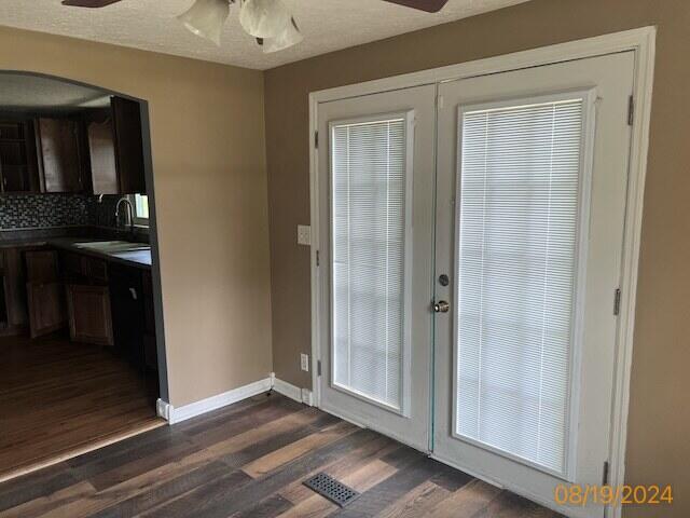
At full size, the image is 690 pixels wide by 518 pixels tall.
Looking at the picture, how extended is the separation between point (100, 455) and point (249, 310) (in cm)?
128

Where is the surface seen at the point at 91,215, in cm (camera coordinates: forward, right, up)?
(624, -305, 52)

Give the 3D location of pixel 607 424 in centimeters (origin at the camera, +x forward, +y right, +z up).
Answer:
(220, 111, -70)

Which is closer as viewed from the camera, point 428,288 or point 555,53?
point 555,53

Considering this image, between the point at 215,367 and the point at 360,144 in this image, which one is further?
the point at 215,367

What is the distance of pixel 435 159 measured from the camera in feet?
8.63

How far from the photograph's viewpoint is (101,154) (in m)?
4.99

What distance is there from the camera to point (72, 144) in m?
5.53

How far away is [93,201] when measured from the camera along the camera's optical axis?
244 inches

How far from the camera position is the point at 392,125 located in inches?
110

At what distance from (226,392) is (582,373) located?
7.73 feet

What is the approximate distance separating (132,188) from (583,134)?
3024 millimetres

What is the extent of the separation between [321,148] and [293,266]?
84 cm

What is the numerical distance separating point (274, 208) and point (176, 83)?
101 cm

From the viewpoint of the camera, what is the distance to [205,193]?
3.38m

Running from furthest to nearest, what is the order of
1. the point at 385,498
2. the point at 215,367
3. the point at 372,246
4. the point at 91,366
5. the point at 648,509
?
1. the point at 91,366
2. the point at 215,367
3. the point at 372,246
4. the point at 385,498
5. the point at 648,509

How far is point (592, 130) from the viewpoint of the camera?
2086mm

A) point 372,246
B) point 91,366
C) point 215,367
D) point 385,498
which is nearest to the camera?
point 385,498

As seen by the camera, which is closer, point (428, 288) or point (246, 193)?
point (428, 288)

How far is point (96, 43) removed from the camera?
2.84 meters

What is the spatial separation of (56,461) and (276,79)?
105 inches

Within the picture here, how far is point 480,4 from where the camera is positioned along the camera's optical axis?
89.6 inches

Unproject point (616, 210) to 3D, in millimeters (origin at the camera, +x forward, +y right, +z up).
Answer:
(2082, 1086, 192)
